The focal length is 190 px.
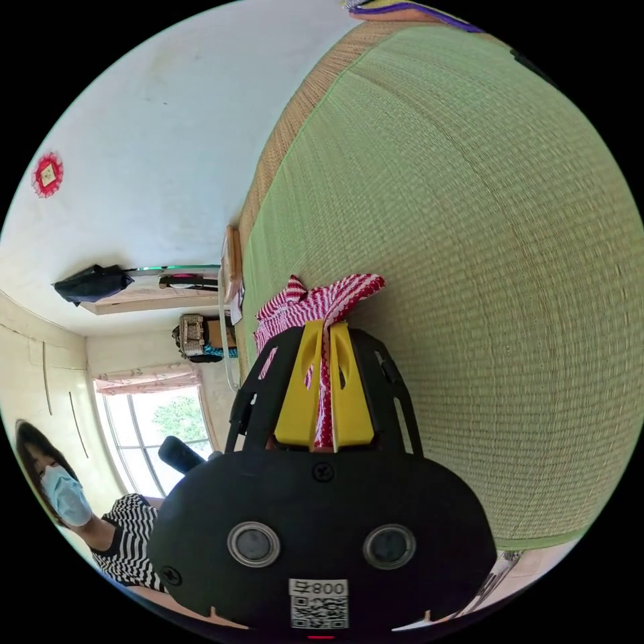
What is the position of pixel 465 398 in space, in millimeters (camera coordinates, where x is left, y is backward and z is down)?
(-87, -91, 43)

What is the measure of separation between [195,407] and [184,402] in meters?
0.210

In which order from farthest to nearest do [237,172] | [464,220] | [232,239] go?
[232,239], [237,172], [464,220]

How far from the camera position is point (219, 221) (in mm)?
808

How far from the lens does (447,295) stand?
101mm

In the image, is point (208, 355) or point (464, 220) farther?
point (208, 355)

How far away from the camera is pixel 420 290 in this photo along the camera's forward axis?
0.384ft

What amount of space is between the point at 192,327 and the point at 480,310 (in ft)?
8.400

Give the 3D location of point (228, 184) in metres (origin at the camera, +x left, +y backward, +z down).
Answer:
(0.388, -0.591, -0.593)

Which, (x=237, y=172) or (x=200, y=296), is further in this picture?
(x=200, y=296)

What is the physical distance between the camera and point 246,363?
78.5 cm

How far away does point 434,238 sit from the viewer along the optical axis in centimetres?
10.3

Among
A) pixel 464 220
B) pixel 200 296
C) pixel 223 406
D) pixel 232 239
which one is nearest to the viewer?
pixel 464 220

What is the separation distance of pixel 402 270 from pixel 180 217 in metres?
1.050

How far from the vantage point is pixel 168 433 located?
2228 mm

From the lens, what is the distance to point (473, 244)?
82 mm

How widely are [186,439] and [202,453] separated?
375mm

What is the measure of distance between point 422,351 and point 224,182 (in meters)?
0.897

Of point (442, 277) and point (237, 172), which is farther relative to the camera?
point (237, 172)

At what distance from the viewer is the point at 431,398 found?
4.39 inches

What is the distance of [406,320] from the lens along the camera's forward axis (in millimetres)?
129

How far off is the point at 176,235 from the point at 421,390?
1.241 metres

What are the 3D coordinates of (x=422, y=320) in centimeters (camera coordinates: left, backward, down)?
(-6.9, -11.8, -0.5)
